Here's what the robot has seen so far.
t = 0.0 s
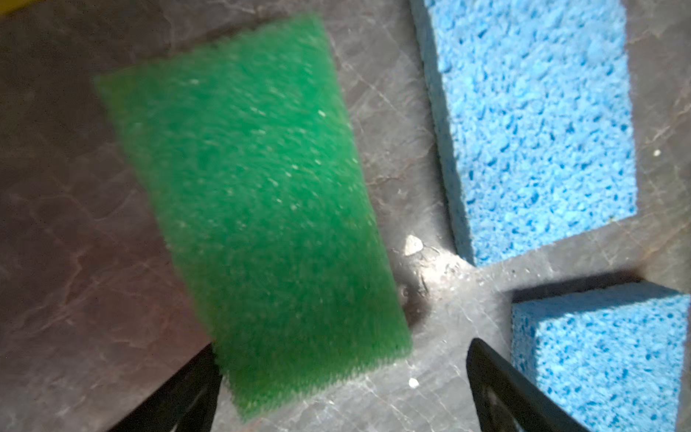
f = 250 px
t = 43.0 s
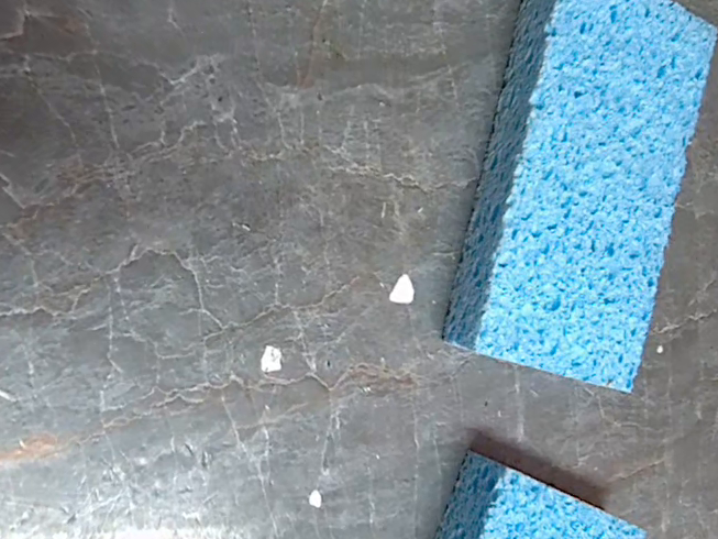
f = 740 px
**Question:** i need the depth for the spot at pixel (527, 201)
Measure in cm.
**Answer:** About 24.2 cm from the camera.

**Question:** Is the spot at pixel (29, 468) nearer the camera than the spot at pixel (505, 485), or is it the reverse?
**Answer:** The spot at pixel (29, 468) is nearer.

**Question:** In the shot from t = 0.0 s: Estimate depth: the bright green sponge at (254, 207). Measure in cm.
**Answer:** Close to 8.1 cm.

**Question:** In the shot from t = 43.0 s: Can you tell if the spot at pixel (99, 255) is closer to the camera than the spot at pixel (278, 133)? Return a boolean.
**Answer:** True

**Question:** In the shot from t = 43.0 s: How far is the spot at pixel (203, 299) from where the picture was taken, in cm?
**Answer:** Somewhere near 19.4 cm.

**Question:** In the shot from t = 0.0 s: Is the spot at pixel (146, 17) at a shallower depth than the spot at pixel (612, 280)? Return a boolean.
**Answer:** True

